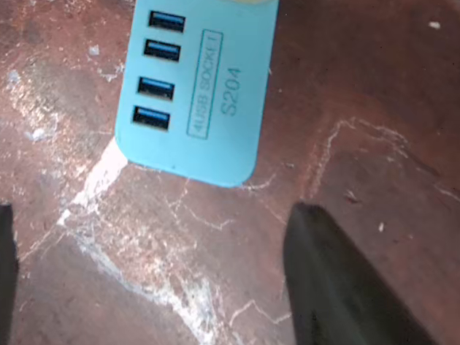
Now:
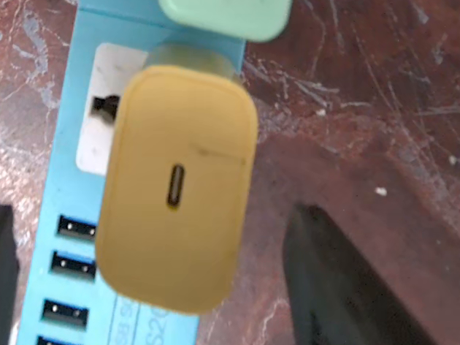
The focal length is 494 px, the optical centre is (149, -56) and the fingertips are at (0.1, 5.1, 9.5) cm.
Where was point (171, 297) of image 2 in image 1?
out of view
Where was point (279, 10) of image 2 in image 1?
out of view
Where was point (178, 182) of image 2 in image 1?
out of view
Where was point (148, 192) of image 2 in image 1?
out of view
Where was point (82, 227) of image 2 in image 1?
[168, 23]
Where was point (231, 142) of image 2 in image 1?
out of view
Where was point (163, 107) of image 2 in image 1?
out of view
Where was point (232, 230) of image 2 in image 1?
out of view
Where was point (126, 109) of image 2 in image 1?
out of view
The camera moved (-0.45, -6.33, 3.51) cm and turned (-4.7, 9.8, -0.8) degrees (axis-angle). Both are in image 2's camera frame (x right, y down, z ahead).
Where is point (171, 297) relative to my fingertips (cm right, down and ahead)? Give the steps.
Same point in image 1: out of view, so can't triangulate
Depth by eye ≈ 9.4 cm
Right of the camera ≈ 0.4 cm
Down from the camera ≈ 6.3 cm
Offset = (right, down, depth) - fingertips = (0.4, 6.3, 9.4) - (0.1, 5.1, 9.5) = (0.3, 1.2, -0.1) cm
Between the fingers? maybe
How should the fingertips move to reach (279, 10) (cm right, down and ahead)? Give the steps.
Same point in image 1: out of view, so can't triangulate
Depth by eye ≈ 9.3 cm
Right of the camera = (x - centre x) × depth / focal length = (279 - 149) × 9.3 / 494 = 2.4 cm
Down from the camera = (y - centre y) × depth / focal length = (10 - (-56)) × 9.3 / 494 = 1.2 cm
Offset = (right, down, depth) - fingertips = (2.4, 1.2, 9.3) - (0.1, 5.1, 9.5) = (2.3, -3.9, -0.2) cm
Between the fingers? no
